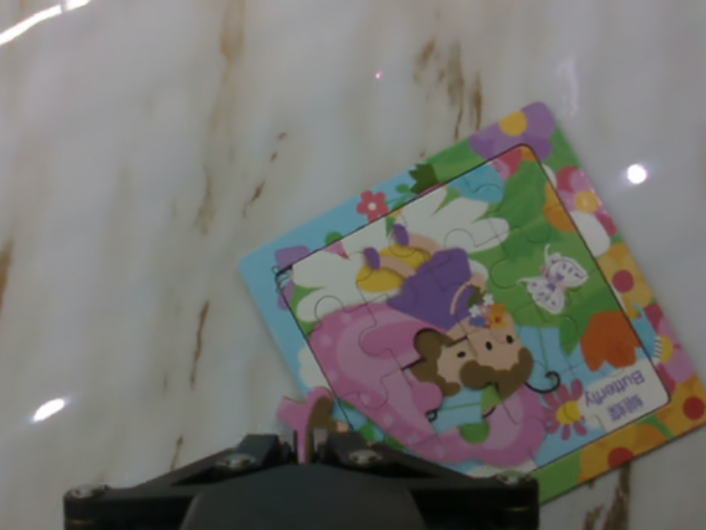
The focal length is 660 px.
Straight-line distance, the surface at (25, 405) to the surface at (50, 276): 58 millimetres.
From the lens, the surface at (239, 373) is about 288 millimetres away.
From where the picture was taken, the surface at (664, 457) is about 285 millimetres away.
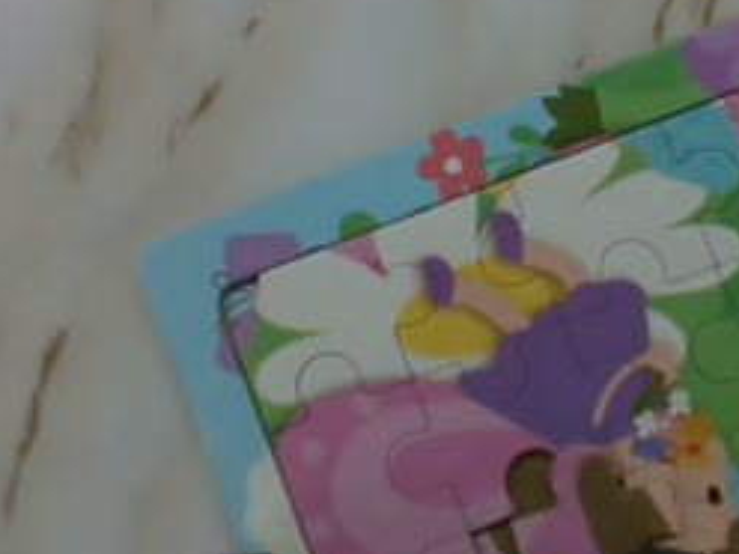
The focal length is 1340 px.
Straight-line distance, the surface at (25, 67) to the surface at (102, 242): 38 millimetres.
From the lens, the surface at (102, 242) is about 269 millimetres away.
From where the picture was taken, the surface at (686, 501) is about 253 millimetres away.
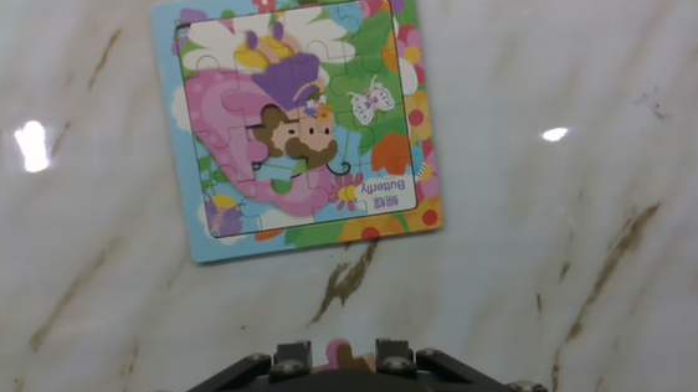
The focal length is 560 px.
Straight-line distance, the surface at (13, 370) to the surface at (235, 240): 153 millimetres.
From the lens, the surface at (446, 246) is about 332 millimetres away.
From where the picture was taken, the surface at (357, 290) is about 333 millimetres away.
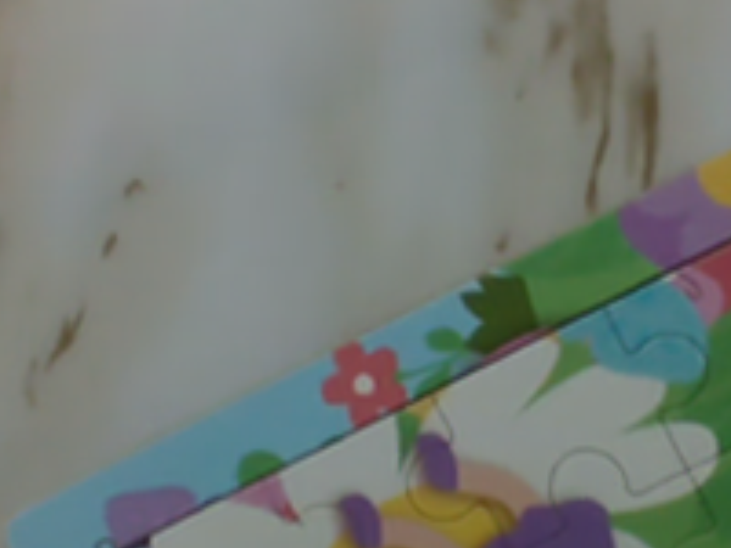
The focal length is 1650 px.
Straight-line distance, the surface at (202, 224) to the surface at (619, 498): 81 millimetres.
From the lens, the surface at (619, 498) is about 261 millimetres away.
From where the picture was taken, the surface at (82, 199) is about 276 millimetres away.
